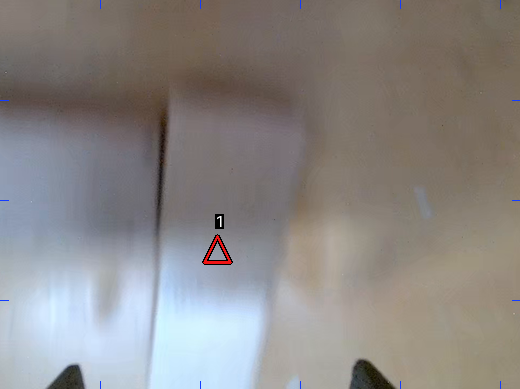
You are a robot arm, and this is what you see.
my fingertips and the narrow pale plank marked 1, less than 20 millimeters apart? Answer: no
